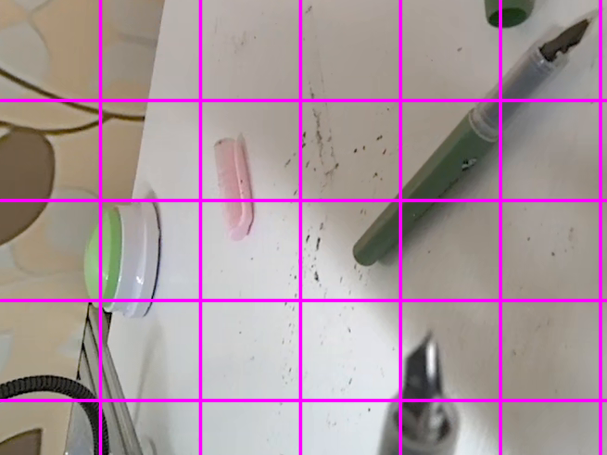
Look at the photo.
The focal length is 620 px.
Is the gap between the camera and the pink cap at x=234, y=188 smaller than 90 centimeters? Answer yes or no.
yes
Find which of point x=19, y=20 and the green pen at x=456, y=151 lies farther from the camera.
point x=19, y=20
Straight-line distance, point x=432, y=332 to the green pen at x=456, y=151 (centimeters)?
6.0
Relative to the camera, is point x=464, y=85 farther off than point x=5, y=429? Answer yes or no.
no
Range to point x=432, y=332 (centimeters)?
20.8
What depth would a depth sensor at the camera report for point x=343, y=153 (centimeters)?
26.8
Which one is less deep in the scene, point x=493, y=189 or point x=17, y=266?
point x=493, y=189
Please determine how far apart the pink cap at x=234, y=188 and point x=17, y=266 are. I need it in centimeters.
37.7
